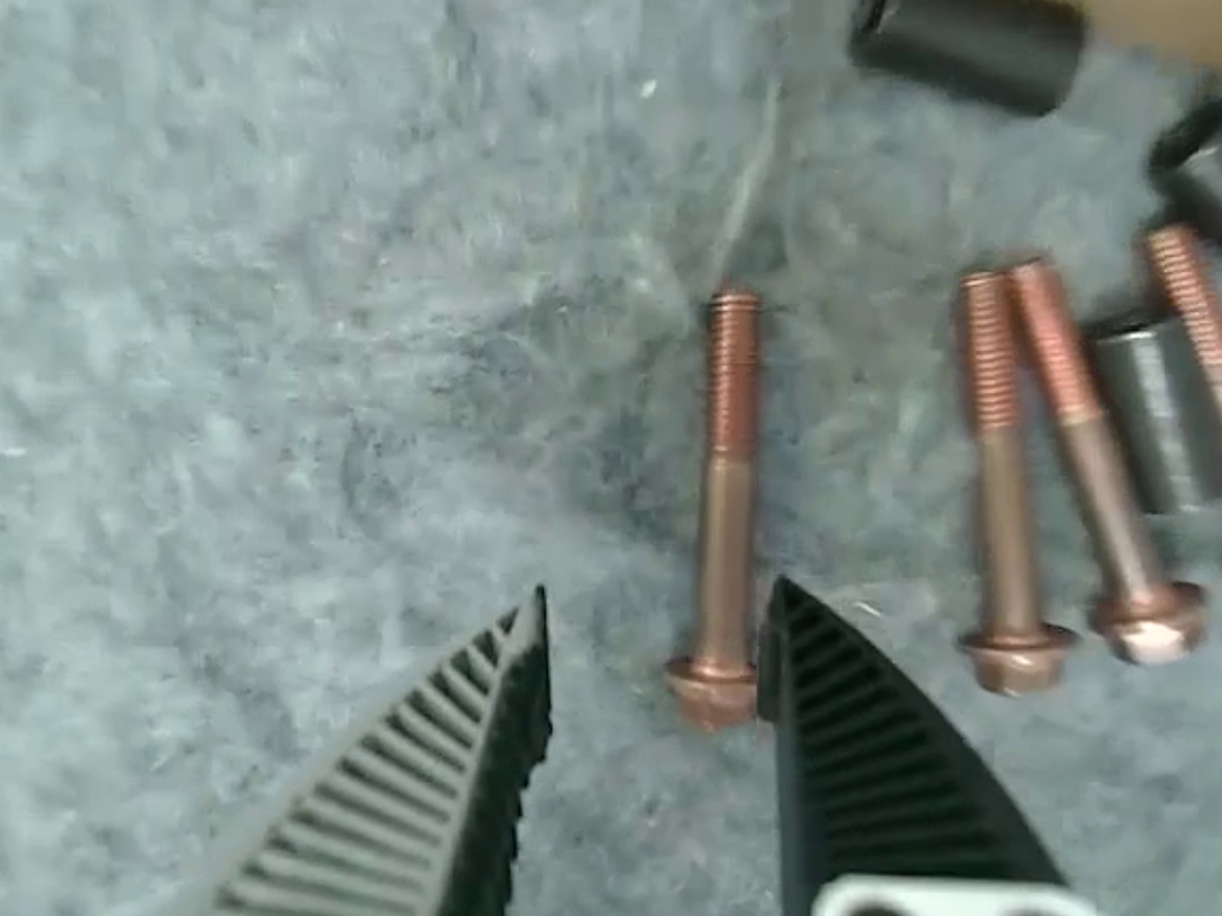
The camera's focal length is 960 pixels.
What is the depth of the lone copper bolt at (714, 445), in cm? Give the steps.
Physical size ≈ 7.3 cm
Edge pixels: (711, 725), (717, 294)
Size in the image = √((717 - 711)² + (725 - 294)²) = 431 px
Depth = focal length · physical size / size in the image = 960 · 7.3 / 431 = 16.3 cm
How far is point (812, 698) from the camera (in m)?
0.112
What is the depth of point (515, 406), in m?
0.162
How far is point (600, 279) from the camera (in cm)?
16.1
